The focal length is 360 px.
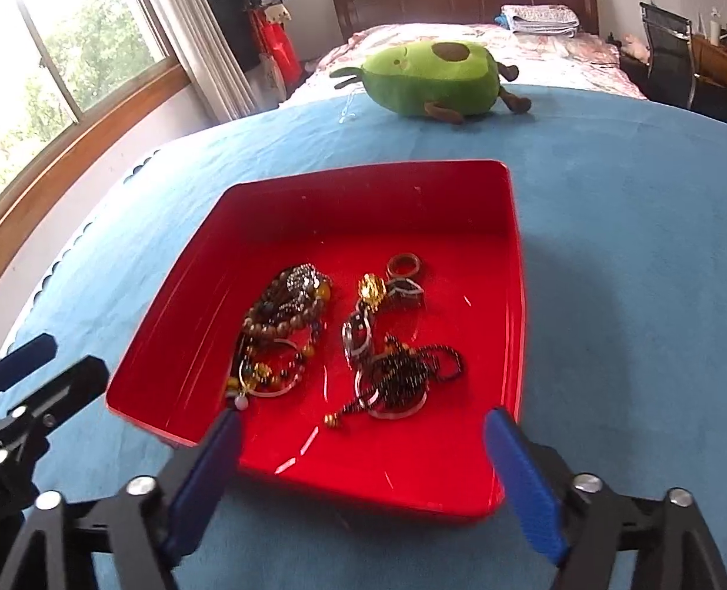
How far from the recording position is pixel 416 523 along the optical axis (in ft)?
0.56

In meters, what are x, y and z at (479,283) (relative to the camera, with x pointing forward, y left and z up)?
(0.261, -0.087, 0.009)

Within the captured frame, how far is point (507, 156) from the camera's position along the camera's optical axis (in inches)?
13.68

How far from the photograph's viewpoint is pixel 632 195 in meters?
0.27

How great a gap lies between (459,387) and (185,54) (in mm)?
2034

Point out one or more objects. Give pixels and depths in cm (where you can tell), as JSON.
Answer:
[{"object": "brown ring", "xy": [403, 266]}, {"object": "gold pendant", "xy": [372, 290], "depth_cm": 25.3}]

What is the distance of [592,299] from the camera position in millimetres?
224

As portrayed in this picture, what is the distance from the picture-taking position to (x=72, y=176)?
1.07 m

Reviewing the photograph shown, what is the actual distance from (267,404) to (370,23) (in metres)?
2.69

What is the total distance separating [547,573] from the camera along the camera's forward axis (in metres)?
0.13

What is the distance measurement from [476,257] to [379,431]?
0.15 m

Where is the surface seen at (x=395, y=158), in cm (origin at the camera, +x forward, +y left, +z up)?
(39.2, -3.6, 15.6)

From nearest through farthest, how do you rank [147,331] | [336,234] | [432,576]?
[432,576], [147,331], [336,234]

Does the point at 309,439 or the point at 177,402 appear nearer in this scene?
the point at 309,439

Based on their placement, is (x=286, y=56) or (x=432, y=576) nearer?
(x=432, y=576)

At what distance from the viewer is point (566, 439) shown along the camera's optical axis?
175 mm

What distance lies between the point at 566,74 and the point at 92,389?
1855mm

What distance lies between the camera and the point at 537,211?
0.29 metres
